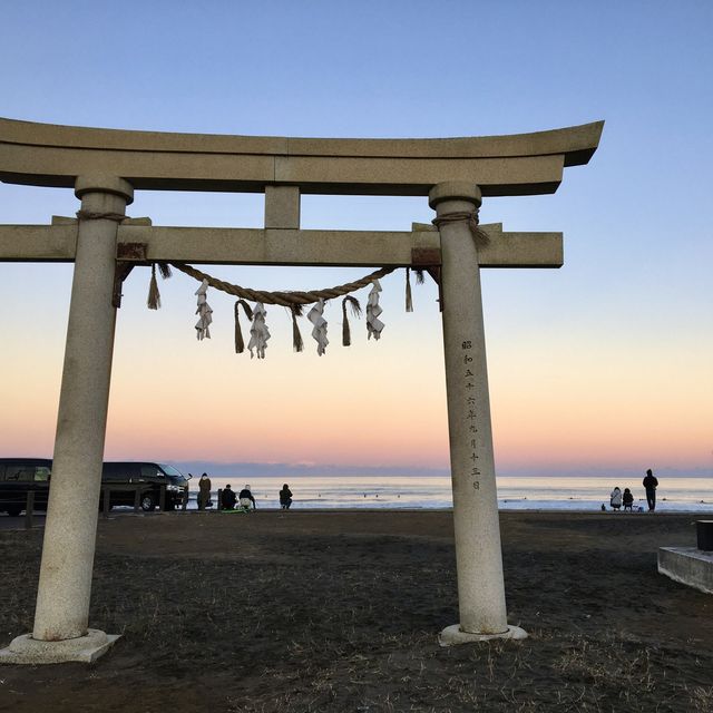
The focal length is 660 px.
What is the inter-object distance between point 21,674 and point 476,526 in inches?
175

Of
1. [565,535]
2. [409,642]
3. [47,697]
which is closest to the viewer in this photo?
[47,697]

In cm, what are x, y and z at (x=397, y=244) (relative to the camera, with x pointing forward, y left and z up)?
(723, -44, 122)

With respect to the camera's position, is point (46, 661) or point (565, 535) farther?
point (565, 535)

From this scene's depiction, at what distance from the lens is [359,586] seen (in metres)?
10.1

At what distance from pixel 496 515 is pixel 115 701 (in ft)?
12.7

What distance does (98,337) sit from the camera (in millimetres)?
6926

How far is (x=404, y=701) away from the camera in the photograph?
4.94 m

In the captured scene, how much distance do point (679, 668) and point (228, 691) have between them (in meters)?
3.91

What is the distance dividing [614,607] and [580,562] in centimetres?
380

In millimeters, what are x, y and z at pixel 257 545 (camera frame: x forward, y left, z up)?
(15031, 2237, -4284)

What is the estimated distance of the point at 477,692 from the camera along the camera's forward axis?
16.3 feet

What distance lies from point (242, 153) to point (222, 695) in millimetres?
5411

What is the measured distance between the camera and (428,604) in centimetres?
875

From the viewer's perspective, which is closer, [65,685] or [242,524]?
[65,685]

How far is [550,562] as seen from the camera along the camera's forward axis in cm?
1234

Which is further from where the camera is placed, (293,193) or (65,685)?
(293,193)

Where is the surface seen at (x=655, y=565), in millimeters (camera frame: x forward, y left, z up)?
(12008, -5421, -3785)

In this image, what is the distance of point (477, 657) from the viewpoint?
5777 mm

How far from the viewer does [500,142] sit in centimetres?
741

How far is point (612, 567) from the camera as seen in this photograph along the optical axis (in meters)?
11.7

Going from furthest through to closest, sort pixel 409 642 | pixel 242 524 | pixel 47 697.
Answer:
pixel 242 524 > pixel 409 642 > pixel 47 697

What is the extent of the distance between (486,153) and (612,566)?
26.6 ft
